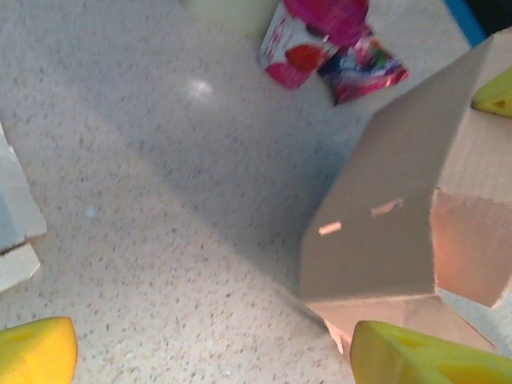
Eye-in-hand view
**Question:** Using clock directions with 12 straight ahead, is the cardboard box at pixel 413,219 nearer 3 o'clock or 9 o'clock for someone in front of the camera facing it?
**Answer:** 9 o'clock

**Question:** I want a half-size crop that excludes the part of the cardboard box at pixel 413,219. Which half do I discard, left or right?
**Answer:** right

